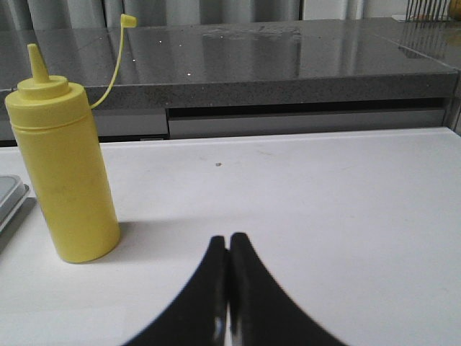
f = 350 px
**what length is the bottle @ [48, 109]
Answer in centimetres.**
20.1 centimetres.

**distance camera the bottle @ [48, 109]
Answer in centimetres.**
27.4 centimetres.

